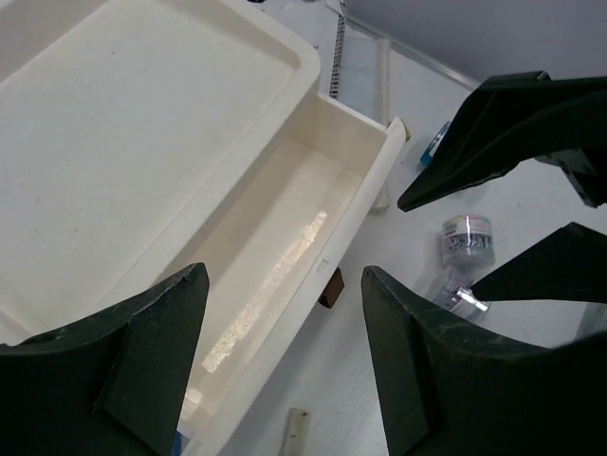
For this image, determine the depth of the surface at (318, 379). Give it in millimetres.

about 421 millimetres

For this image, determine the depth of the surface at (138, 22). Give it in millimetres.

about 284 millimetres

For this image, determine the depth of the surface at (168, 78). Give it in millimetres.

about 266 millimetres

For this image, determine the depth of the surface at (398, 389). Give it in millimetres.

about 96 millimetres

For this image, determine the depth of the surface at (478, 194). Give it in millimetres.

about 528 millimetres

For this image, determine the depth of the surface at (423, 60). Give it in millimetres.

about 630 millimetres

